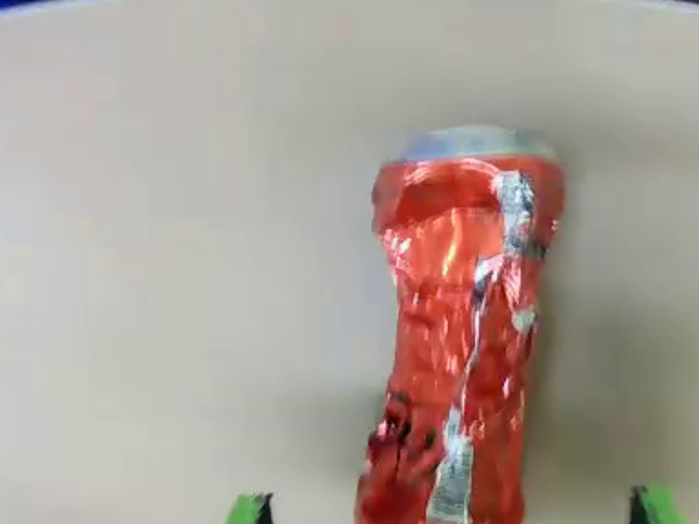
The crushed red can at 457,372 has a depth from the camera of 176 mm.
The distance from the camera to point 11,193 is 275 mm.
Along the camera's viewing axis, point 215,44 is 242 mm out.
Relative to the camera, point 363,71 sits at a depth of 225 mm.
In camera coordinates, point 534,93 has a depth of 207 mm.
Of point 57,410 and point 567,506, the one with the larger depth is point 57,410.
Point 255,317 has a depth from the camera of 237 mm.
